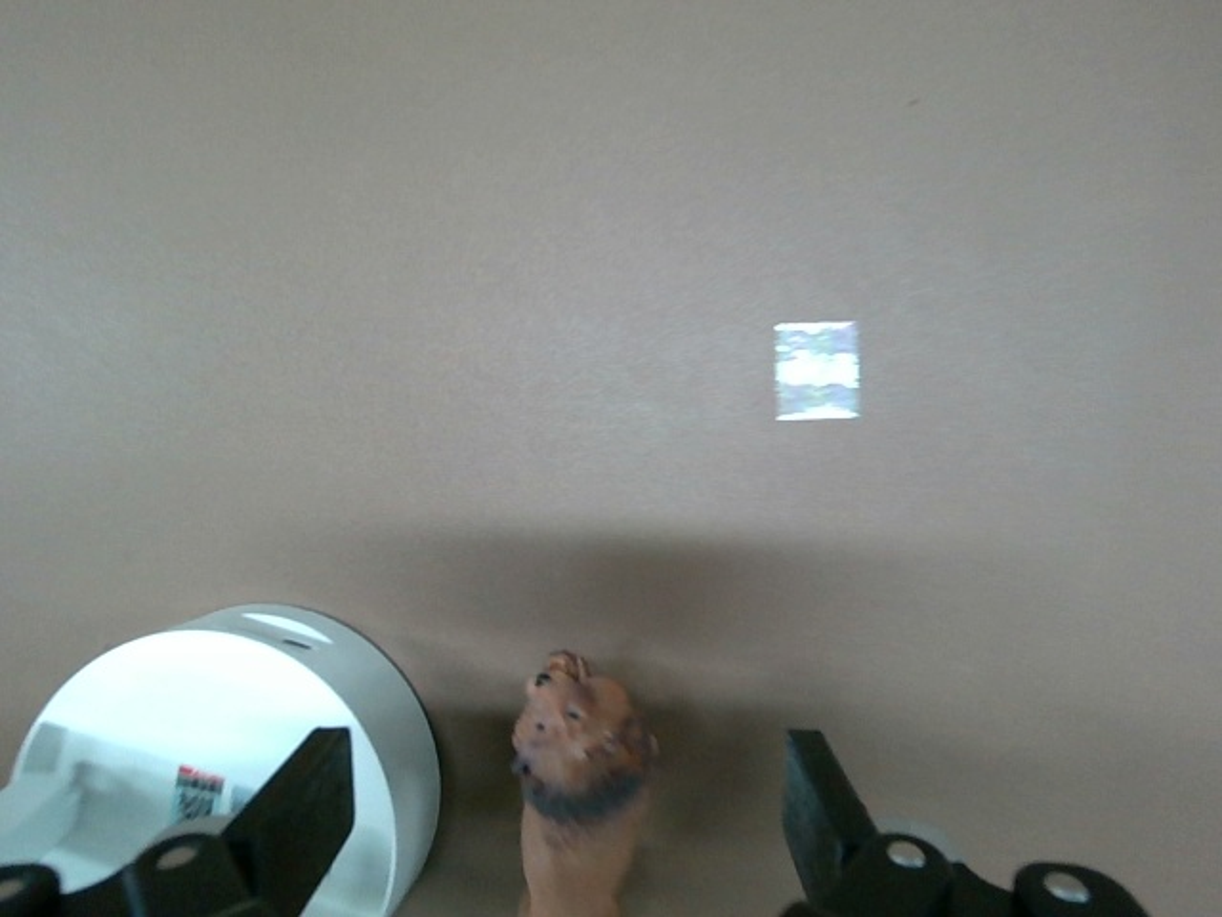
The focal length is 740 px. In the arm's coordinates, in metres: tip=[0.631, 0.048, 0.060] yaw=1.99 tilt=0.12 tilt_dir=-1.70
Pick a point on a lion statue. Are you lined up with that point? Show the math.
Lion statue: at (577, 784)
Where the gripper would land: (572, 741)
Error right in the image ≈ 0.000 m
Error up in the image ≈ -0.009 m
Image right, in the arm's axes = (cos(yaw), sin(yaw)) = (cos(1.99), sin(1.99)) = (-0.407, 0.913)
Image up, in the arm's axes = (-sin(yaw), cos(yaw)) = (-0.913, -0.407)
Move = error right * image right + error up * image up = 0.000 * (-0.407, 0.913) + (-0.009) * (-0.913, -0.407) = (0.008, 0.004) m
Target = tip + move = (0.631, 0.048) + (0.008, 0.004) = (0.639, 0.052) m
Length of the move = sqrt(0.008^2 + 0.004^2) = 0.009 m
Lined up (within 0.02 m)? 0.009 < 0.02, so yes
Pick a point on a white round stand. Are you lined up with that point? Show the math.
White round stand: at (249, 744)
Where the gripper would land: (572, 741)
Error right in the image ≈ -0.100 m
Error up in the image ≈ -0.017 m
Image right, in the arm's axes = (cos(yaw), sin(yaw)) = (cos(1.99), sin(1.99)) = (-0.407, 0.913)
Image up, in the arm's axes = (-sin(yaw), cos(yaw)) = (-0.913, -0.407)
Move = error right * image right + error up * image up = -0.100 * (-0.407, 0.913) + (-0.017) * (-0.913, -0.407) = (0.056, -0.084) m
Target = tip + move = (0.631, 0.048) + (0.056, -0.084) = (0.687, -0.036) m
Length of the move = sqrt(0.056^2 + (-0.084)^2) = 0.101 m
Lined up (within 0.02 m)? 0.101 >= 0.02, so no
